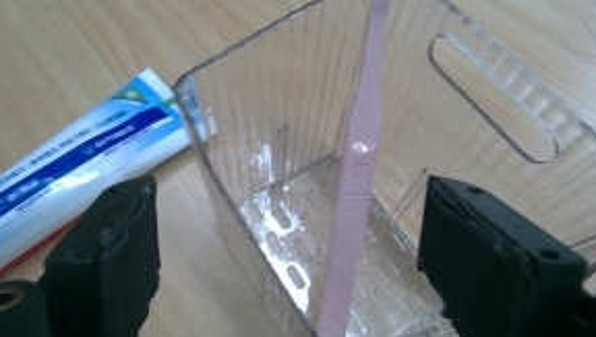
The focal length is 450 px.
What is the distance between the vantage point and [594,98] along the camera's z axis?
11.32 inches

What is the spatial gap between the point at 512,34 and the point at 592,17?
0.193 ft

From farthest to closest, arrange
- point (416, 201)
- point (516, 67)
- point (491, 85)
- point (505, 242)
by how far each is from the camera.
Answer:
point (491, 85), point (416, 201), point (516, 67), point (505, 242)

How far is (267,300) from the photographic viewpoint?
0.19 meters

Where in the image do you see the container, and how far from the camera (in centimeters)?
(485, 120), 15.6 centimeters

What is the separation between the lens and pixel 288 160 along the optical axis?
0.762 feet

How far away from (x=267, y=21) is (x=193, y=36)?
1.97 inches

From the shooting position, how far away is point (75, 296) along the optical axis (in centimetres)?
6.4

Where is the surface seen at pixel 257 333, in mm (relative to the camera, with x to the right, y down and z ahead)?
(-19, 77, 205)

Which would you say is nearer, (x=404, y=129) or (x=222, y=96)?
(x=222, y=96)

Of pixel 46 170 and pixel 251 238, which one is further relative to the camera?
pixel 46 170

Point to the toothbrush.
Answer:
(356,191)

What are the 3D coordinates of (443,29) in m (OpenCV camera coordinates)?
(0.046, -0.044, 0.151)

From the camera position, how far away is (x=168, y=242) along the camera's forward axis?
0.22m

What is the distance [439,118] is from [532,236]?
0.335 feet

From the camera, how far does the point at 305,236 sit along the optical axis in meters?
0.23

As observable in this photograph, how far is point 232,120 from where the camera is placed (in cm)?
17.5

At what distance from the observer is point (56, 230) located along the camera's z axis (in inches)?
8.28

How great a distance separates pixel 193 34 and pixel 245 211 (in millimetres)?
131
